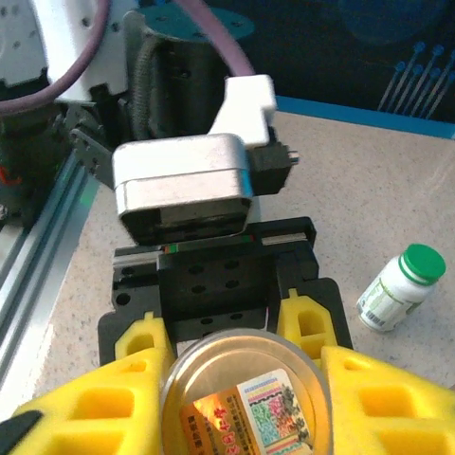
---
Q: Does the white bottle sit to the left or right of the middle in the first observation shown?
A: Right
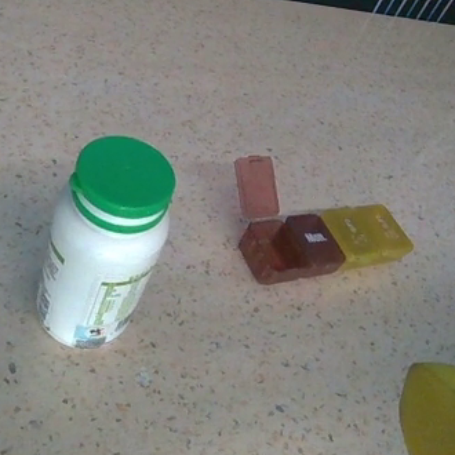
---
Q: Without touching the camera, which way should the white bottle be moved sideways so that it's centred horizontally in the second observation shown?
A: Right
